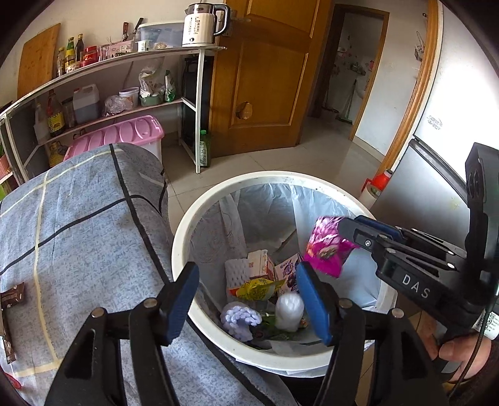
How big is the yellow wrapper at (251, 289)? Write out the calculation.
Actual size ≈ 5.6 cm
Endpoints: (236, 290), (280, 289)
Apparent size = sqrt((280 - 236)^2 + (290 - 289)^2) = 44 px
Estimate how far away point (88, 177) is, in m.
0.224
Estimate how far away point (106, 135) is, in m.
0.709
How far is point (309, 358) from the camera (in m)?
0.105
